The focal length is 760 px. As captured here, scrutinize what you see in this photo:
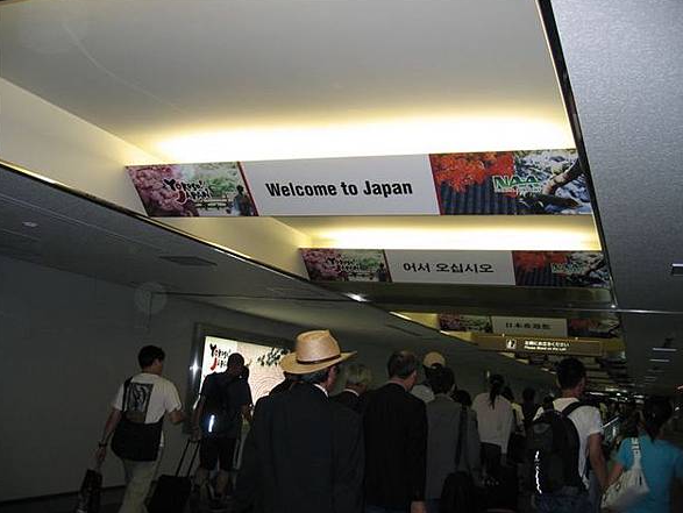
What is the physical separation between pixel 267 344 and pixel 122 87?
7784 millimetres

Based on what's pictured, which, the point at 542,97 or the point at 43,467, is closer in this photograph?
the point at 542,97

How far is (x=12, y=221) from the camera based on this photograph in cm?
578

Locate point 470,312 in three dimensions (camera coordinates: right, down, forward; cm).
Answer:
(162, 70, 956)

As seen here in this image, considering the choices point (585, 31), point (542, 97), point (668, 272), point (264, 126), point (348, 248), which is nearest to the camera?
point (585, 31)

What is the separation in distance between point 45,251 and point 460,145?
14.1 ft

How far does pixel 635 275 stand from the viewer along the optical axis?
19.4 ft

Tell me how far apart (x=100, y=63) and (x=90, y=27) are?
43 cm

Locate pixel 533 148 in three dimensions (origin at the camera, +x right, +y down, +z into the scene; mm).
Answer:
(1159, -653, 4609)

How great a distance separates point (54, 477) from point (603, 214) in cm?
635

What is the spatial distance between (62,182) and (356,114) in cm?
190

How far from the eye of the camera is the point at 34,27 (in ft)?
11.9

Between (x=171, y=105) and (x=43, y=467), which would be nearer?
(x=171, y=105)

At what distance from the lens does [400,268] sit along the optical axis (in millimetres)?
7151

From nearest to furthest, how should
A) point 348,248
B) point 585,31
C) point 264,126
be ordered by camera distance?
1. point 585,31
2. point 264,126
3. point 348,248

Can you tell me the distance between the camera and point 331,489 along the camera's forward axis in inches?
124

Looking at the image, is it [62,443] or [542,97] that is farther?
[62,443]

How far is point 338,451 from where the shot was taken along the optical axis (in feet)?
10.5

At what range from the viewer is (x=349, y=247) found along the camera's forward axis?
7961 millimetres

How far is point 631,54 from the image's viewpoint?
2.57m

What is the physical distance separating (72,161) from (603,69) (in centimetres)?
340

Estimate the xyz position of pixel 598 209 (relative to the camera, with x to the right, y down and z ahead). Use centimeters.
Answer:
(145, -26, 432)

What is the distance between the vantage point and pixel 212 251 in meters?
6.60
